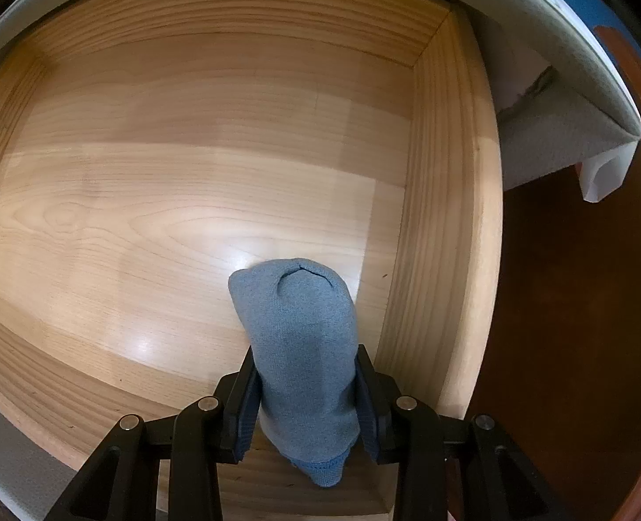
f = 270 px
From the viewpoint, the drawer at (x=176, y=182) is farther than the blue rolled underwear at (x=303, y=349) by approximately 3.7 cm.
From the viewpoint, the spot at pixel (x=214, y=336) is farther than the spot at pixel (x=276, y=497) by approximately 3.8 cm.
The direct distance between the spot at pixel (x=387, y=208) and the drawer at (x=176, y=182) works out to 10.9 cm.
